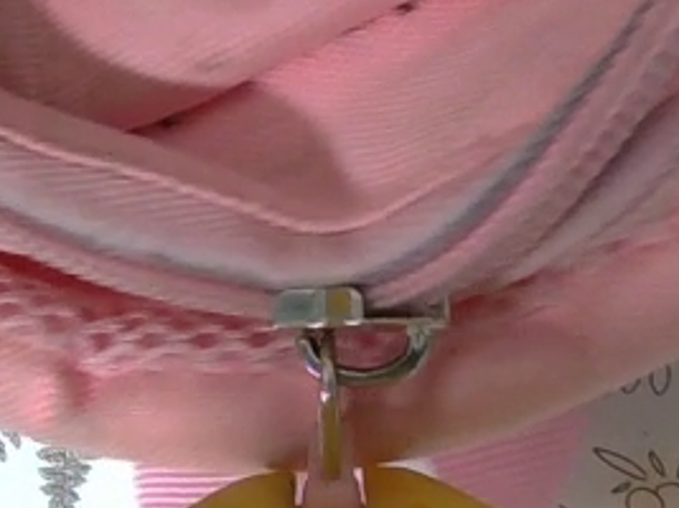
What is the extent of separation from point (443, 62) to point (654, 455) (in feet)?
0.23

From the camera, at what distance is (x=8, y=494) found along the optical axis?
0.525 feet

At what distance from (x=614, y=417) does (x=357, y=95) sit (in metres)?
0.07

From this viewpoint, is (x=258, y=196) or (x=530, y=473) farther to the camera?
(x=530, y=473)

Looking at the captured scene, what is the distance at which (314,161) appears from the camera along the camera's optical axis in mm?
109

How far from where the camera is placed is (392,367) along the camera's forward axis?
10.9 centimetres

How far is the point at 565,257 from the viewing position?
0.368 feet

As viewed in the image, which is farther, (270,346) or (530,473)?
(530,473)

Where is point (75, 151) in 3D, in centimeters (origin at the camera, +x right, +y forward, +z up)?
(-2.6, 9.7, 1.0)

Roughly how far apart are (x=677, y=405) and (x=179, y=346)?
7.4 centimetres

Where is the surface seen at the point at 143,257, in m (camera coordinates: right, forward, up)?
(-0.020, 0.104, 0.000)

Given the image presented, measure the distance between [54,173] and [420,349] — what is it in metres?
0.04

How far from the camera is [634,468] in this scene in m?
0.14

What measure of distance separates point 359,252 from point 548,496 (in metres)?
0.06

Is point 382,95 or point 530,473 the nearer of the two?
point 382,95

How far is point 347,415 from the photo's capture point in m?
0.11

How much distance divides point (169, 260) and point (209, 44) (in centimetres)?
2.4

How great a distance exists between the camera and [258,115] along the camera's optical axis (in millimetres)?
113

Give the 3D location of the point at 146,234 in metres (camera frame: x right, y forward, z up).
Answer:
(-0.020, 0.102, 0.002)

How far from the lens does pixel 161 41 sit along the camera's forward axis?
0.354 feet

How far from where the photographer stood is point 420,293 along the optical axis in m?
0.11
